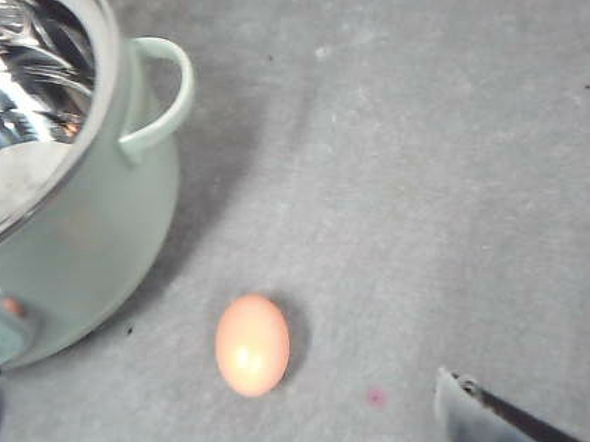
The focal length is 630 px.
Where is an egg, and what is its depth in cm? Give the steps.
Position in the image: (252, 343)
Edge pixels: (252, 294), (252, 396)
Apparent size = 396 - 294 = 102 px
Actual size ≈ 5.8 cm
Distance = focal length * actual size / apparent size = 630 * 5.8 / 102 = 35.8 cm
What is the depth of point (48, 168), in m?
0.442
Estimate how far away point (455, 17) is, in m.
0.472
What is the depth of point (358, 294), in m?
0.390
